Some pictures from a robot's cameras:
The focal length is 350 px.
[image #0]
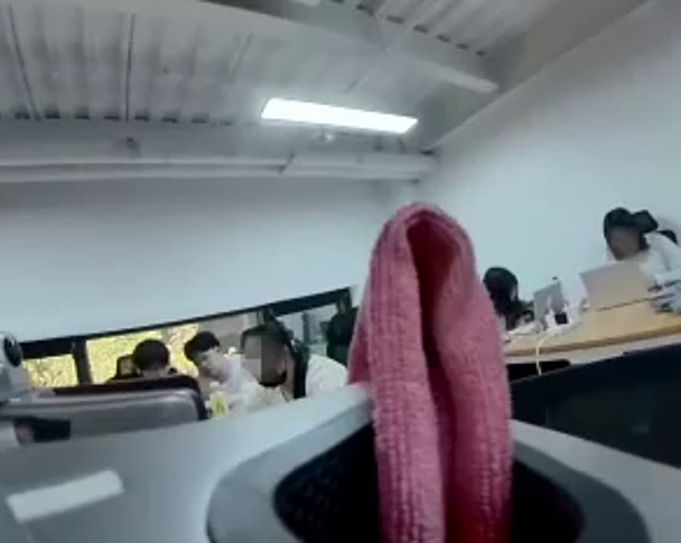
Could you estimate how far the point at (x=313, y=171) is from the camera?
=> around 9.9 ft
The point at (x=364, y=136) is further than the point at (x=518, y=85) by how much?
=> around 4.2 ft
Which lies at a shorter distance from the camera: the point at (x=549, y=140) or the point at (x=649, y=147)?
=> the point at (x=649, y=147)
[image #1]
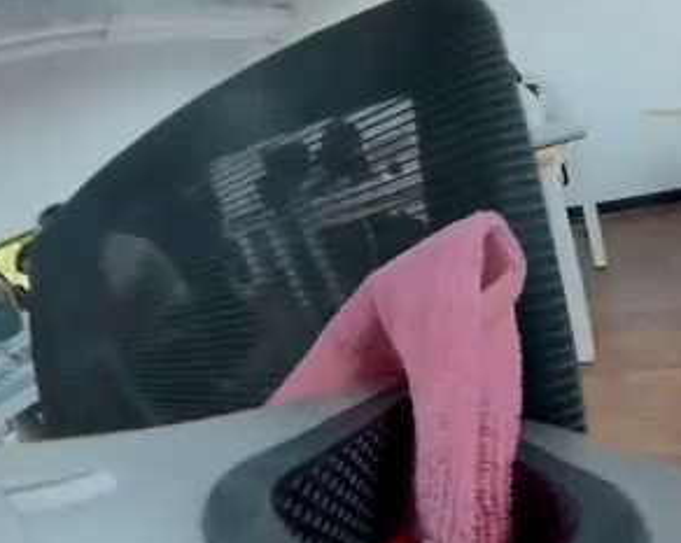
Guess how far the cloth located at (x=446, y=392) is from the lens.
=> around 0.3 ft
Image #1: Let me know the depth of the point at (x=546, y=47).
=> around 5.2 ft
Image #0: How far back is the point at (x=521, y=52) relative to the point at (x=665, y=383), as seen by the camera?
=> around 6.4 ft
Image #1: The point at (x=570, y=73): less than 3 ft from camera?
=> no
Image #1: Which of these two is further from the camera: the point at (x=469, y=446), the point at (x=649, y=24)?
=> the point at (x=649, y=24)
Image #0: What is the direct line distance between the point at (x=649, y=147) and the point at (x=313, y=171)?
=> around 8.7 ft
